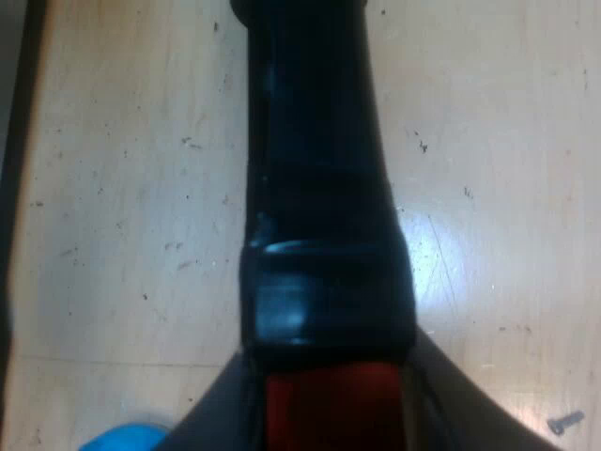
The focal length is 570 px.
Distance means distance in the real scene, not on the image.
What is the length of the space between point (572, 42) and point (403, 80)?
0.231 ft

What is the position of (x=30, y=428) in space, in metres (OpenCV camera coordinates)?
(-0.115, 0.078, 0.237)

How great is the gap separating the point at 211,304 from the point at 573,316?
0.471 ft

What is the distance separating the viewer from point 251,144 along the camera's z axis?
244 millimetres

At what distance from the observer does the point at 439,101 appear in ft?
0.787

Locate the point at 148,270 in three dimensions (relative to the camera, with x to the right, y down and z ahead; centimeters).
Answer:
(-6.7, 1.3, 24.2)

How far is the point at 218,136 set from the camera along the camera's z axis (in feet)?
0.811

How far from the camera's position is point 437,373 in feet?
0.306

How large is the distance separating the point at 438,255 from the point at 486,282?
0.85 inches

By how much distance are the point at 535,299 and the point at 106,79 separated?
20.5cm

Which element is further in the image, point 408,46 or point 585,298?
point 408,46

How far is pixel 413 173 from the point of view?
0.777 ft

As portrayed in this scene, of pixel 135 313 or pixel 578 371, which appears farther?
pixel 135 313

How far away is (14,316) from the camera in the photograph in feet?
0.803

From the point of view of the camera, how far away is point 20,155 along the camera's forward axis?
25.4 centimetres

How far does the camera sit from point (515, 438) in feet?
0.246

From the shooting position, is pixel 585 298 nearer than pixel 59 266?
Yes

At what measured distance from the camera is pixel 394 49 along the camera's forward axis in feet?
0.803

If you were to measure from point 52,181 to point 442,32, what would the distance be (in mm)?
181

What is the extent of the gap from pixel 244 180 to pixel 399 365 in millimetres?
158

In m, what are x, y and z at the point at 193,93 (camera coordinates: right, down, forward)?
(-0.050, -0.064, 0.251)
